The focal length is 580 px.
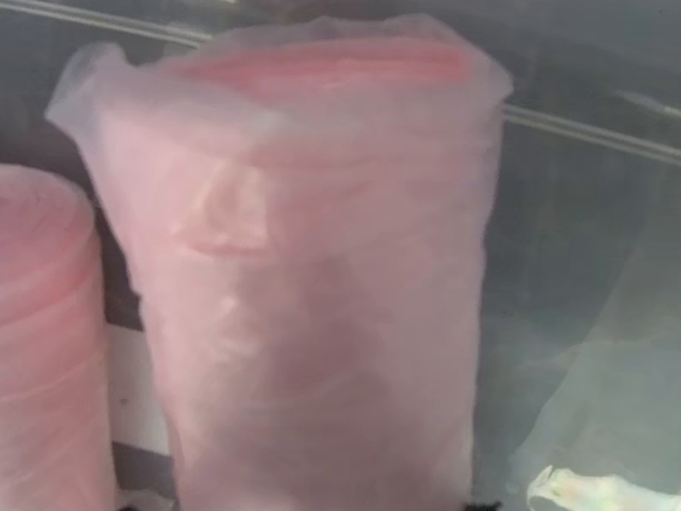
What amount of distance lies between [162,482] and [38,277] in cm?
8.2

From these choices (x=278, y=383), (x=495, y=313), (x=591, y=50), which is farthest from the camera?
(x=495, y=313)

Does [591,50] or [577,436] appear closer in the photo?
[591,50]

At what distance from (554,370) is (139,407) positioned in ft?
0.307

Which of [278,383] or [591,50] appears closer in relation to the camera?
[278,383]

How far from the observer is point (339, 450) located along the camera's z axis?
0.260ft

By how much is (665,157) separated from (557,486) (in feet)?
0.235

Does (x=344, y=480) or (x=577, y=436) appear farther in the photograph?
(x=577, y=436)

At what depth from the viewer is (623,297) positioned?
118 millimetres

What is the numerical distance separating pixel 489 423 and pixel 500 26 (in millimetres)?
78

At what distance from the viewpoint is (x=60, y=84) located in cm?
10.7

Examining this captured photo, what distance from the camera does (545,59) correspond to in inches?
3.99

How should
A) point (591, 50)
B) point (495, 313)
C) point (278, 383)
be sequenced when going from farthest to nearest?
point (495, 313) → point (591, 50) → point (278, 383)

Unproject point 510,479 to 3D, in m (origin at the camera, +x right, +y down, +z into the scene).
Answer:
(0.038, 0.047, 0.137)

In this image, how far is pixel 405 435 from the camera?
0.082 m

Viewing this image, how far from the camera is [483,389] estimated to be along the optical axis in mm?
128

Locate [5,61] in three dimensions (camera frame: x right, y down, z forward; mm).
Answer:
(-67, -36, 107)

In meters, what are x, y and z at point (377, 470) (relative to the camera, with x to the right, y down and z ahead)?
(0.005, 0.027, 0.082)

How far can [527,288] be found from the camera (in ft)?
0.389

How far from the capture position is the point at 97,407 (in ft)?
0.322

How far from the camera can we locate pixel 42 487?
92 millimetres

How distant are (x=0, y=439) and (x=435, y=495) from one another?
0.065 m

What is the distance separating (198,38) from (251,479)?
0.235ft
